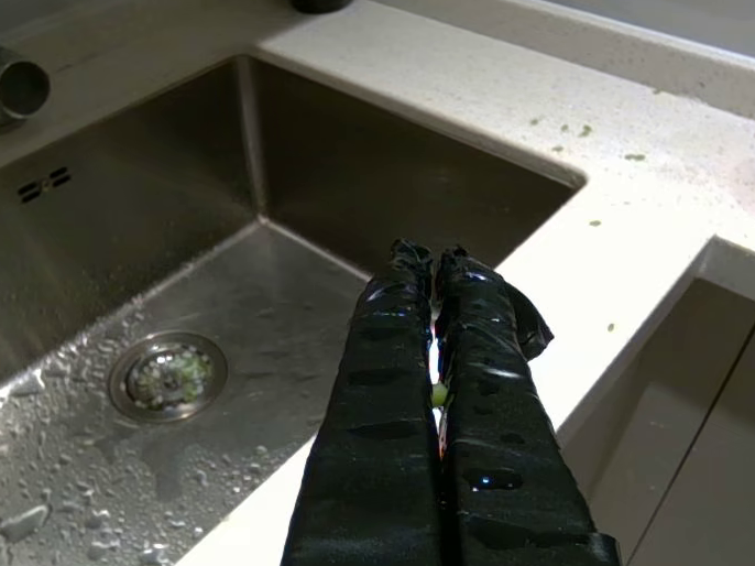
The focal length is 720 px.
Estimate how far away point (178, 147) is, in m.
0.733
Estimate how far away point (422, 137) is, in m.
0.653
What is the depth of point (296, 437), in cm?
66.0
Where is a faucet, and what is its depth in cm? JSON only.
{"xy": [0, 80], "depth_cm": 54.1}
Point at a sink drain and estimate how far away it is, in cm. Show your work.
Pixel: (172, 367)
Endpoints: (110, 376), (226, 376)
Size in the image = 226 - 110 = 116 px
Real size ≈ 11.4 cm
Distance = focal length · real size / size in the image = 720 · 11.4 / 116 = 70.8 cm
